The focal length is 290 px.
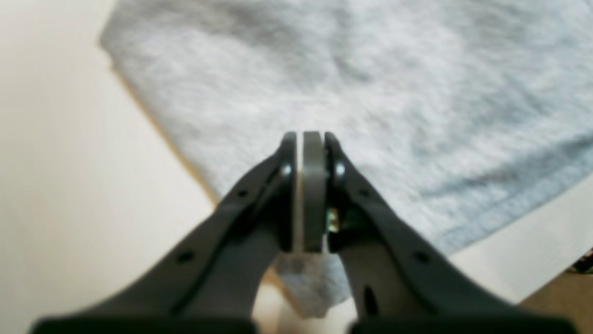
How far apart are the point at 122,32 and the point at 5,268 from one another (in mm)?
226

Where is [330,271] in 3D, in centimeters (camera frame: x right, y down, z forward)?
(2.1, 6.3, 17.3)

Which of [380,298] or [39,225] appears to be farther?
[39,225]

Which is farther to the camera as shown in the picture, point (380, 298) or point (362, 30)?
point (362, 30)

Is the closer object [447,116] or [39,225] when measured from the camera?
[447,116]

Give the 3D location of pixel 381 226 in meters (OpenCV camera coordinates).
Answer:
(0.021, 0.015, 0.071)

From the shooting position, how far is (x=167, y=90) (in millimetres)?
189

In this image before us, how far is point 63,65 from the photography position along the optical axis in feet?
0.69

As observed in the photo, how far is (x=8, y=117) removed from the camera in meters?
0.23

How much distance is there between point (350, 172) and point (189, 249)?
54 millimetres

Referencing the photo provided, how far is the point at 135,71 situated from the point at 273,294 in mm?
174

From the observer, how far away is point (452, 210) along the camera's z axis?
15.1 centimetres

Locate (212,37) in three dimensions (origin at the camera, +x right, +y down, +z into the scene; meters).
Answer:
(-0.051, -0.080, 0.177)

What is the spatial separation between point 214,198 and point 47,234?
0.16 meters

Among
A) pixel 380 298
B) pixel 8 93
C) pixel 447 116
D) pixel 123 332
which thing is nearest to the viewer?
pixel 123 332

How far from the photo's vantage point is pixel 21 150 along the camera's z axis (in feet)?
0.75

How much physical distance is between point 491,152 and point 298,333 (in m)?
0.16

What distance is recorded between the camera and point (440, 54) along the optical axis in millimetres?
147

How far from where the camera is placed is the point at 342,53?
15.7cm

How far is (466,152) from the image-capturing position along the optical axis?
14.5cm

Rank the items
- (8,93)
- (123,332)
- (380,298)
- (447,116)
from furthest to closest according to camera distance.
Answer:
(8,93) → (447,116) → (380,298) → (123,332)

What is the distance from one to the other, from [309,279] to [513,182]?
0.410 feet

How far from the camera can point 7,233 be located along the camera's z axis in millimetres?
243
